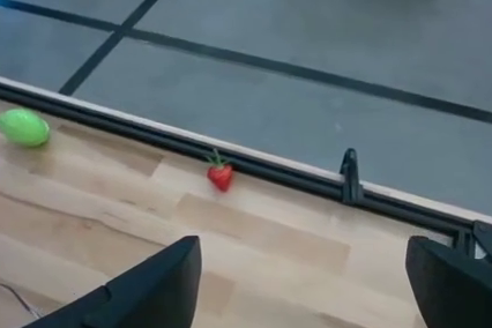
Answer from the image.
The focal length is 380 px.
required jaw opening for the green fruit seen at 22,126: 5.8 centimetres
